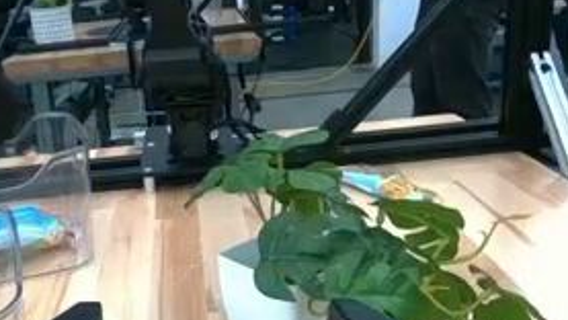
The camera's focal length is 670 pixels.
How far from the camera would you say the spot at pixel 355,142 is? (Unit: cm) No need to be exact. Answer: approx. 83 cm
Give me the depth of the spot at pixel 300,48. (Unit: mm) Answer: approx. 3797 mm
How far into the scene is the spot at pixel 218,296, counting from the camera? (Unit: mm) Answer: approx. 503 mm
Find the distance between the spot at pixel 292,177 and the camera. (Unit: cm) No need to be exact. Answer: approx. 37 cm
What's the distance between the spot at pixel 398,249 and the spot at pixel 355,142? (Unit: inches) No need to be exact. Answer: approx. 18 in
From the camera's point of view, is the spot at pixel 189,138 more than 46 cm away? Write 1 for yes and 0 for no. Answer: 1
